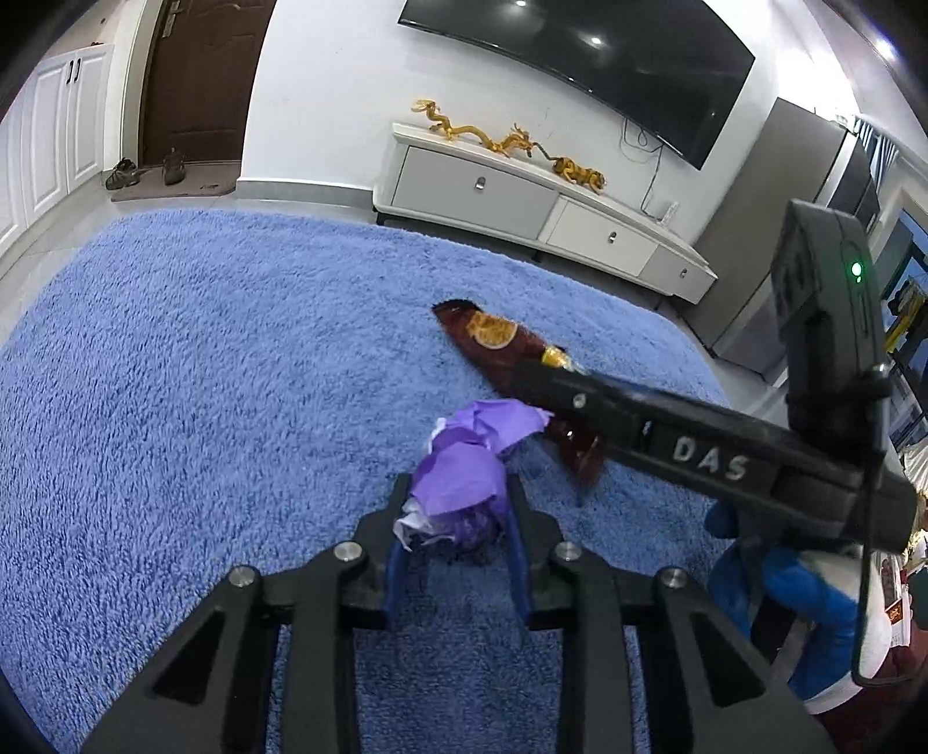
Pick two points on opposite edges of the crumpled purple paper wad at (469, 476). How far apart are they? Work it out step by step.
True size ≈ 2.8 cm
Edge pixels: (425, 457), (506, 493)
Size in pixels = √((506 − 425)² + (493 − 457)²) = 89 px
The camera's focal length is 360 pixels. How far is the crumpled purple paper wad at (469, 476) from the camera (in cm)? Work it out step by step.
Depth = focal length × true size ÷ size in pixels = 360 × 2.8 ÷ 89 = 11.3 cm
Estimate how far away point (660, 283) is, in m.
1.61
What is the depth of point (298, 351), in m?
0.15
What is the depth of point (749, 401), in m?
1.58
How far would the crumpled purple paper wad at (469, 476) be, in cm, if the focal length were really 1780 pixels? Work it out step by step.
Depth = focal length × true size ÷ size in pixels = 1780 × 2.8 ÷ 89 = 56.0 cm
